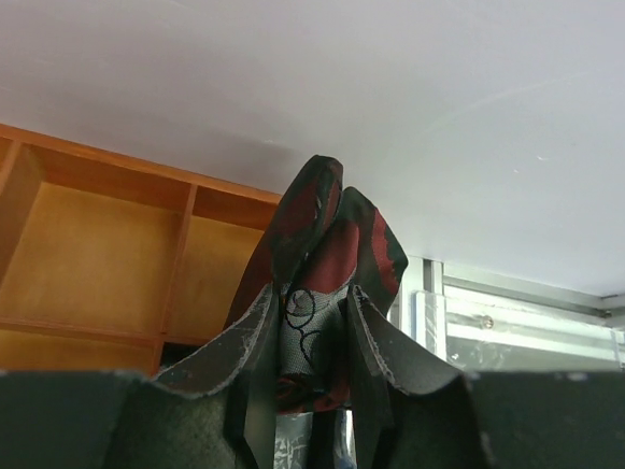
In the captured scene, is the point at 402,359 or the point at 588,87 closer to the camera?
the point at 402,359

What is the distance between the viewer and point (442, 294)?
1.080ft

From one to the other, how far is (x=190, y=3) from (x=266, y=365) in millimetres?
108

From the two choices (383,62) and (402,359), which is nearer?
(402,359)

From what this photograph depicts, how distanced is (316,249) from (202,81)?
0.263 feet

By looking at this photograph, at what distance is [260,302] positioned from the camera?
0.123 m

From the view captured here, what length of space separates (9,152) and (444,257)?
28.7 centimetres

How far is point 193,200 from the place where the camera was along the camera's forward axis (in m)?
0.226

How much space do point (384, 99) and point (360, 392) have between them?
11.1cm

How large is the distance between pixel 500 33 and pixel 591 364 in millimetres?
357

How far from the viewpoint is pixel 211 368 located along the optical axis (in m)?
0.078

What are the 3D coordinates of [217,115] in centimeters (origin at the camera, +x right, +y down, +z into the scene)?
(-4.0, -5.1, 18.0)

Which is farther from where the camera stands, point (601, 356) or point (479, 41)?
point (601, 356)

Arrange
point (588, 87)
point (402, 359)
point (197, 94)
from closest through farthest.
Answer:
point (402, 359) < point (588, 87) < point (197, 94)

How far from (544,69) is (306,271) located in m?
0.104

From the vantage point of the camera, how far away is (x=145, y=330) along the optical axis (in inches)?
9.33

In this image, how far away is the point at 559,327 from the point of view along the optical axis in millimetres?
367

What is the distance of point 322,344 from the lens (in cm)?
12.3

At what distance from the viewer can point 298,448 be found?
0.601 feet

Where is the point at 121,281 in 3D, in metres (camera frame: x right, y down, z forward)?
(-0.109, 0.027, 0.241)

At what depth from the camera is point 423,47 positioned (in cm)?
13.5

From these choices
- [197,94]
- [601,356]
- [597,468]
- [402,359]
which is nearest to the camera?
[597,468]

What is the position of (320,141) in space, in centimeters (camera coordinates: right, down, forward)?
(0.3, -4.2, 19.1)
